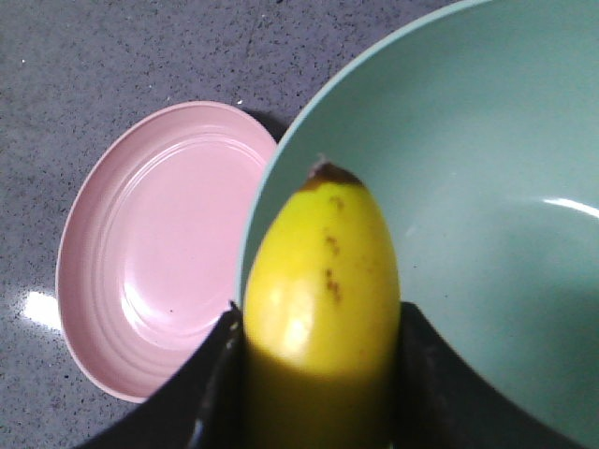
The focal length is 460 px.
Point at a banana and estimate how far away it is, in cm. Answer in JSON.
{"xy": [321, 303], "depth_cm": 8.6}
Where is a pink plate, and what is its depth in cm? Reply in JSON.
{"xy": [151, 243], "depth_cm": 34.0}
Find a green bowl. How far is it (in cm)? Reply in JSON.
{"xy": [464, 119], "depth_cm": 21.3}
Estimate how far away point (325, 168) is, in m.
0.10
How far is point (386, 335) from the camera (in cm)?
9.4
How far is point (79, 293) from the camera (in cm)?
33.8
